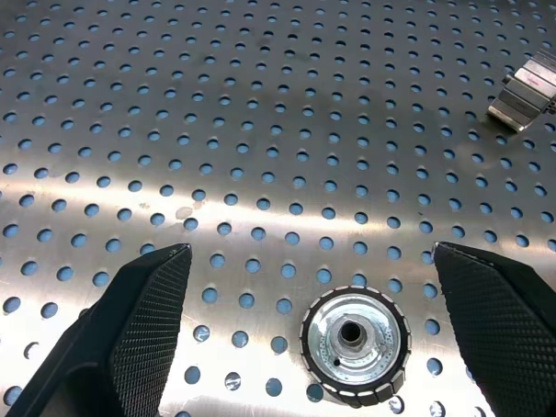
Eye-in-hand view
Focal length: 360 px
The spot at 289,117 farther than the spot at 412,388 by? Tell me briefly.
About 80mm.

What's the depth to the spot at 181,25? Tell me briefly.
Around 296mm.

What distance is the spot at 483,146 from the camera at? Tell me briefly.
259mm, roughly.

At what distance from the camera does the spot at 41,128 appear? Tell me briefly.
Depth: 238mm.

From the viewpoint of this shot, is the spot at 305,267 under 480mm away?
Yes.

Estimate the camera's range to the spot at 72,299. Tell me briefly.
Looks like 189mm.

